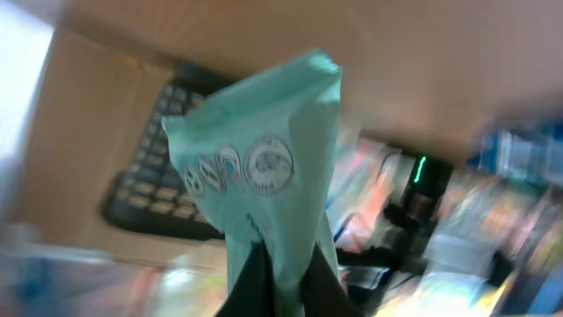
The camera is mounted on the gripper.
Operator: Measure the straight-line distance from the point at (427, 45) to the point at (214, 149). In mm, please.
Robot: 120
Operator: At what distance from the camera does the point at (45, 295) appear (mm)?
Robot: 823
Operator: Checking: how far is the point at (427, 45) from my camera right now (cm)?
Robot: 14.2
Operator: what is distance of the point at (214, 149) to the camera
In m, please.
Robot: 0.090
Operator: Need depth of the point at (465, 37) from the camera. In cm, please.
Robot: 12.4
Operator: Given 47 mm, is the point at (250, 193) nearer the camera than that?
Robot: No
